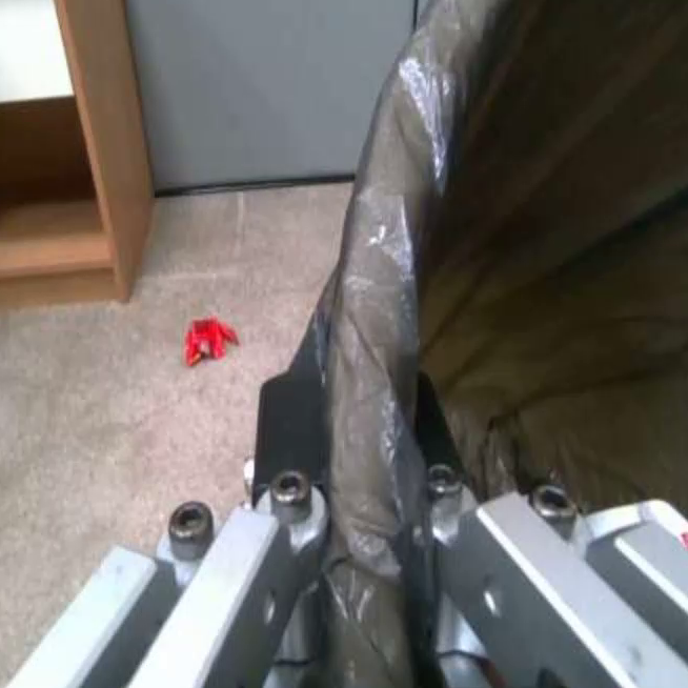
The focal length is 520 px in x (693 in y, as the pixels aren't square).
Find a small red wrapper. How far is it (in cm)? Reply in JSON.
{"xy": [209, 339], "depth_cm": 83.9}
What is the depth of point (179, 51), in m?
1.068
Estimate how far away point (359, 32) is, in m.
1.071
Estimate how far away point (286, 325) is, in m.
0.884
